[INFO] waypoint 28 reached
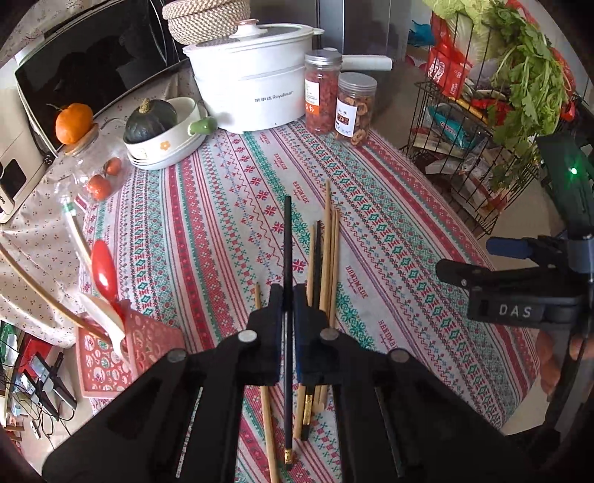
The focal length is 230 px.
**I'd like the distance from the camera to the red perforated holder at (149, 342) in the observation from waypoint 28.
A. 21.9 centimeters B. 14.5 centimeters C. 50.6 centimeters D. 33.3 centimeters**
B

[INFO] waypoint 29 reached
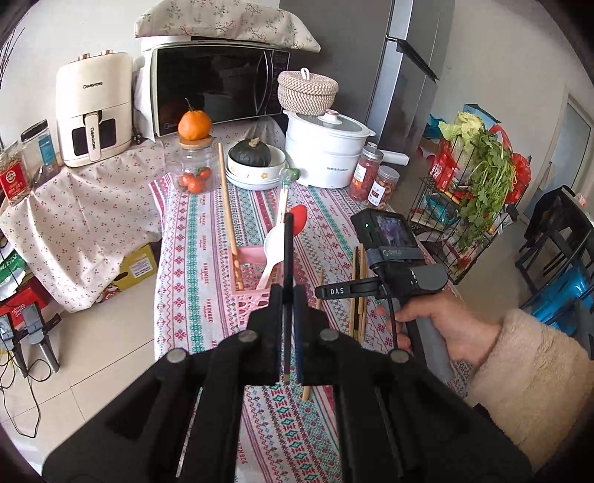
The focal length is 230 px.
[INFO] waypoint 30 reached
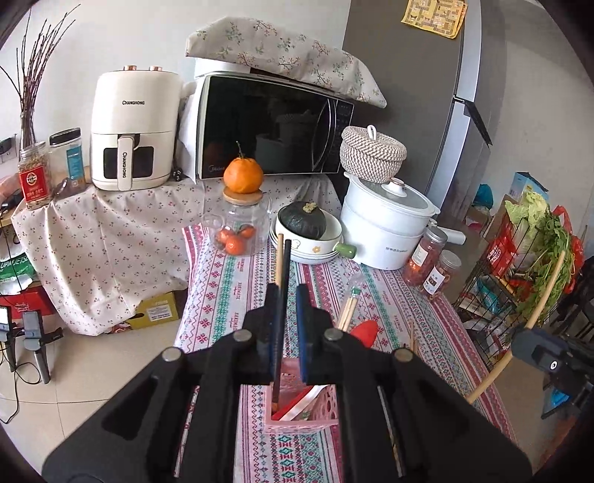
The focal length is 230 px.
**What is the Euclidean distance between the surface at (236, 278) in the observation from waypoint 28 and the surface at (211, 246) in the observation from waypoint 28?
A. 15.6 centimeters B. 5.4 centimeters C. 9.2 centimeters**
B

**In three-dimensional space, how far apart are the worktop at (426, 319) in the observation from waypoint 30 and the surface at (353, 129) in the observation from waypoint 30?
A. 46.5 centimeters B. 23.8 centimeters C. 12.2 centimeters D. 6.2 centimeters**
A

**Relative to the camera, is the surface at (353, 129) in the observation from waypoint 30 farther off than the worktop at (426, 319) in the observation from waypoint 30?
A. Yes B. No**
A

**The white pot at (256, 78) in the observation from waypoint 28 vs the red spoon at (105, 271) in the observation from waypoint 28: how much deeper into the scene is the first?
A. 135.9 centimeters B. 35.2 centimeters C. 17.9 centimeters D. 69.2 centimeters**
C

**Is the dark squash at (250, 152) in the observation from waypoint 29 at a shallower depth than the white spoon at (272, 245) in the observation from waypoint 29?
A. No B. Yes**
A

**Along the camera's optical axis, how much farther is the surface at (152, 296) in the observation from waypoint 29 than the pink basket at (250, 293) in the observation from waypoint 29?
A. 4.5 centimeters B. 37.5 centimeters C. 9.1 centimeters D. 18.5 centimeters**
B

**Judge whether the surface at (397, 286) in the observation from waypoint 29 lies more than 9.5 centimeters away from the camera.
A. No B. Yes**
B

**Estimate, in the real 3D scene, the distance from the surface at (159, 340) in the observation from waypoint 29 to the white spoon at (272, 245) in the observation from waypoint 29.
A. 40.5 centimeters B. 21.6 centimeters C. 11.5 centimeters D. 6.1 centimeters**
B

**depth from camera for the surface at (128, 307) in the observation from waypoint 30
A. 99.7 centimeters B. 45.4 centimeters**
B

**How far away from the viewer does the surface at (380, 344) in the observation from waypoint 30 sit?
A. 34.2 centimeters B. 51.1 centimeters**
A

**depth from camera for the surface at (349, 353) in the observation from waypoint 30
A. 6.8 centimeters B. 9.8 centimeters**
A

